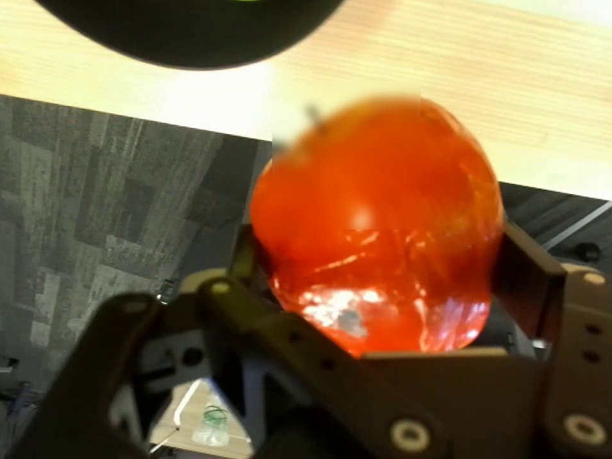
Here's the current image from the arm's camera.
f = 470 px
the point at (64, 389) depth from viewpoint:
3.2 in.
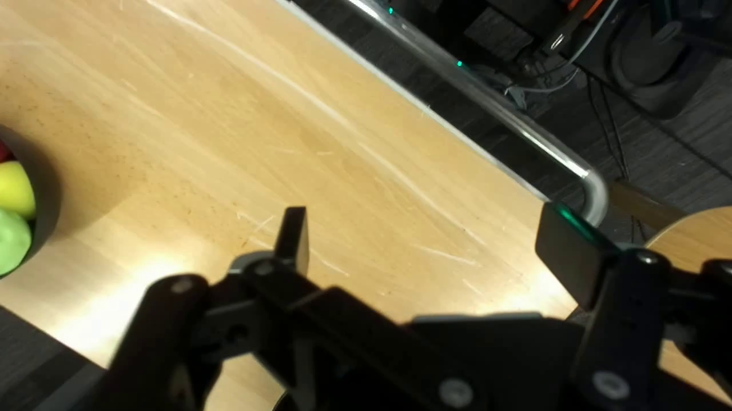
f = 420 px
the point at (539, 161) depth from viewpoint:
48.1 in.
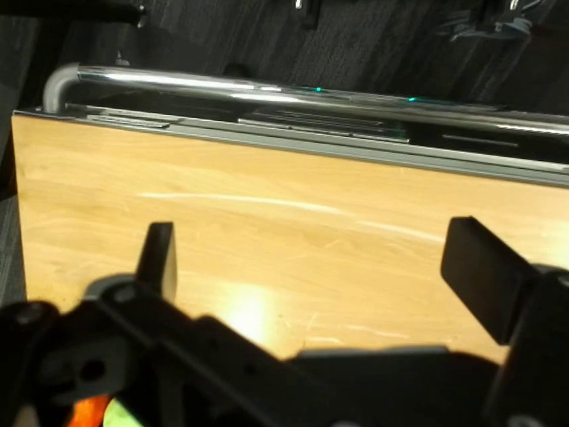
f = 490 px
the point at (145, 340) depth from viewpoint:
3.6 in.
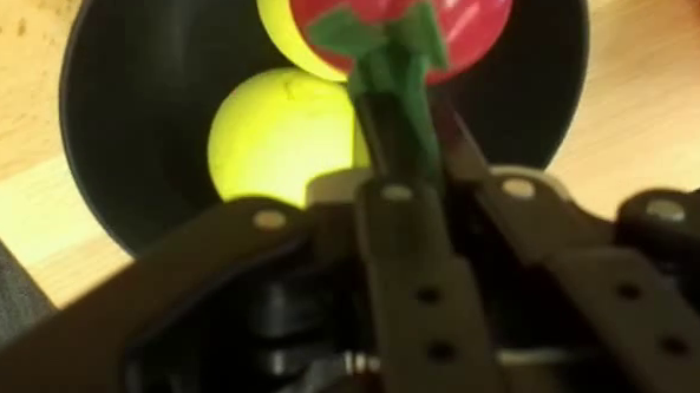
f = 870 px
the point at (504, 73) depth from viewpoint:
11.7 in.
